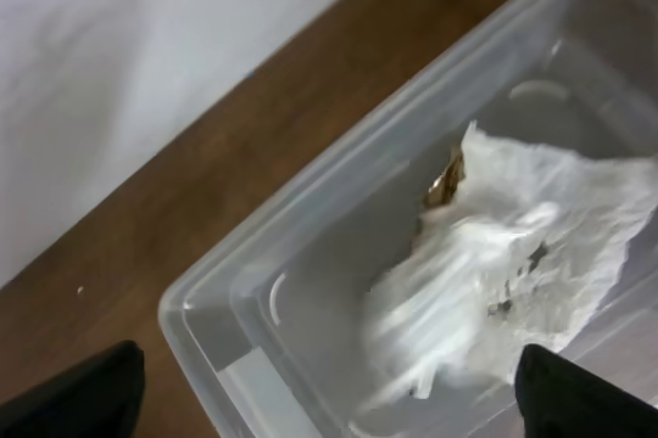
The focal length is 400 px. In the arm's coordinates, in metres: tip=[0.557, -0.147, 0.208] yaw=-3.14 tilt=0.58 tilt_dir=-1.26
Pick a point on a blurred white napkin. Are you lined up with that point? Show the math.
Blurred white napkin: pixel (514, 286)
Going straight down, the gripper lands at: (380, 300)
Gap right in the image ≈ 0.084 m
Gap up in the image ≈ 0.012 m
Image right, in the arm's axes = (cos(yaw), sin(yaw)) = (cos(-3.14), sin(-3.14)) = (-1.000, -0.002)
Image up, in the arm's axes = (-sin(yaw), cos(yaw)) = (0.002, -1.000)
Move = gap right × image right + gap up × image up = 0.084 × (-1.000, -0.002) + 0.012 × (0.002, -1.000) = (-0.084, -0.012) m
Goal = tip + move = (0.557, -0.147) + (-0.084, -0.012) = (0.473, -0.159) m
Distance to move = √((-0.084)² + (-0.012)²) = 0.085 m
Lined up (within 0.02 m)? 0.085 ≥ 0.02, so no
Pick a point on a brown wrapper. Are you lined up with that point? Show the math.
Brown wrapper: pixel (444, 183)
Going straight down, the gripper lands at: (380, 300)
Gap right in the image ≈ 0.045 m
Gap up in the image ≈ 0.084 m
Image right, in the arm's axes = (cos(yaw), sin(yaw)) = (cos(-3.14), sin(-3.14)) = (-1.000, -0.002)
Image up, in the arm's axes = (-sin(yaw), cos(yaw)) = (0.002, -1.000)
Move = gap right × image right + gap up × image up = 0.045 × (-1.000, -0.002) + 0.084 × (0.002, -1.000) = (-0.045, -0.084) m
Goal = tip + move = (0.557, -0.147) + (-0.045, -0.084) = (0.512, -0.231) m
Distance to move = √((-0.045)² + (-0.084)²) = 0.095 m
Lined up (within 0.02 m)? 0.095 ≥ 0.02, so no
